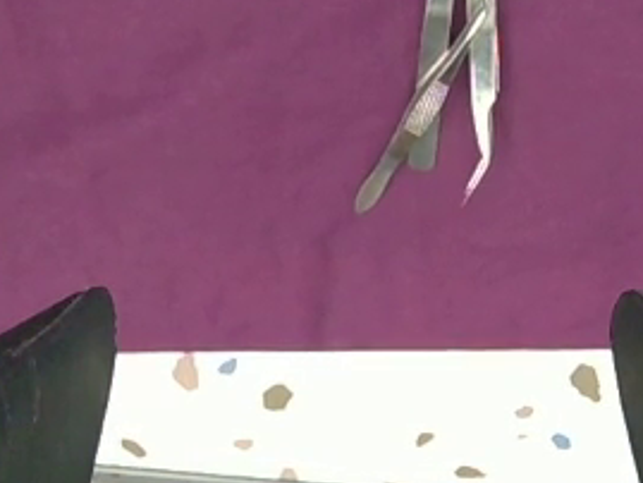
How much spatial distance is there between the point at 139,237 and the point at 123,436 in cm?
10.4

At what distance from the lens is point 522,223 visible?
1.115 feet

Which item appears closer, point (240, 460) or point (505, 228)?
point (505, 228)

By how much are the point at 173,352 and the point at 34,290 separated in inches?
2.43

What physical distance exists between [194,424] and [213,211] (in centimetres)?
10.6

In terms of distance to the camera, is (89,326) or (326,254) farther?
(326,254)

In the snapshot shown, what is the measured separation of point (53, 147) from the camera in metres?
0.359

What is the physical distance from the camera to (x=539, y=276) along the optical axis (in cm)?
34.9

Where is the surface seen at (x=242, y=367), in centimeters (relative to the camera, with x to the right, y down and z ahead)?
(-3.2, 5.2, 39.4)

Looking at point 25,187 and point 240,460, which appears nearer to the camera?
point 25,187

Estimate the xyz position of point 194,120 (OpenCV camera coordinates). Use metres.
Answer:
(-0.046, -0.044, 0.343)

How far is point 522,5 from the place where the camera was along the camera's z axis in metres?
0.302

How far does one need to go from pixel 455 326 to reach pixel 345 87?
4.12 inches

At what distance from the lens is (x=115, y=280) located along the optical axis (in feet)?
1.256

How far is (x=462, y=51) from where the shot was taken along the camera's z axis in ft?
0.996

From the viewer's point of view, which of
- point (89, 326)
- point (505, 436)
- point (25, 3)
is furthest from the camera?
point (505, 436)

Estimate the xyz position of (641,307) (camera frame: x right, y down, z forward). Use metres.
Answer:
(0.046, 0.009, 0.133)

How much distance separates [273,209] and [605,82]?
12.9 centimetres

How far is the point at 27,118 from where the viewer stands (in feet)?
1.164

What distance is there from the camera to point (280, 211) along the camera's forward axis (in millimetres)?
355

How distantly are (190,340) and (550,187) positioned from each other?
159mm

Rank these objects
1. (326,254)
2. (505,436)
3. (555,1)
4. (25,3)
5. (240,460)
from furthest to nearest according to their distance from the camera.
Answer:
1. (240,460)
2. (505,436)
3. (326,254)
4. (25,3)
5. (555,1)

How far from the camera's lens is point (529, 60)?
1.018ft
